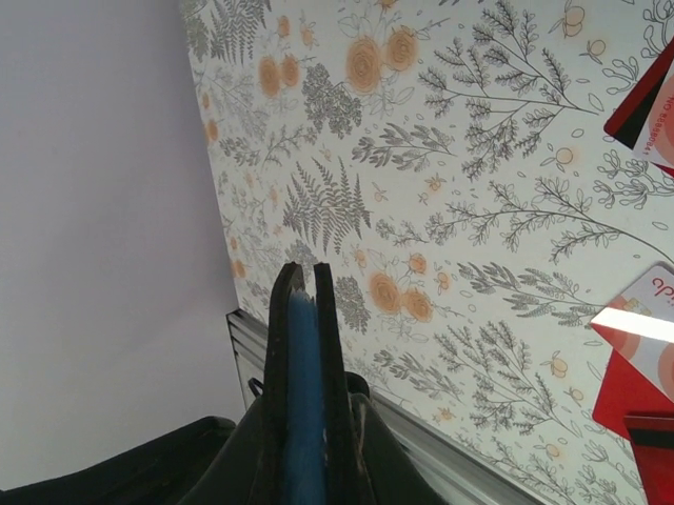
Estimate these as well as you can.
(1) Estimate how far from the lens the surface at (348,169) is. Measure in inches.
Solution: 16.1
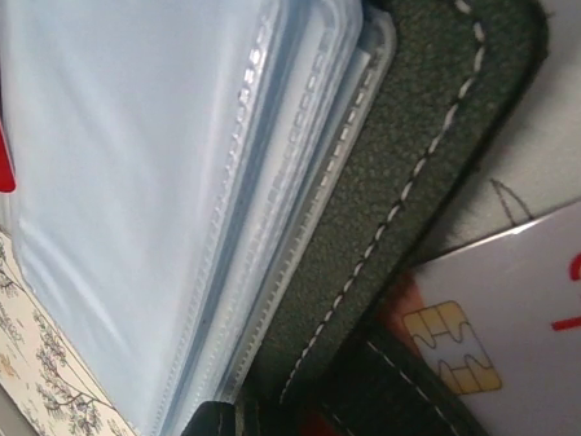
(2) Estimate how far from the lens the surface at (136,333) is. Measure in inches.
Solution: 3.8
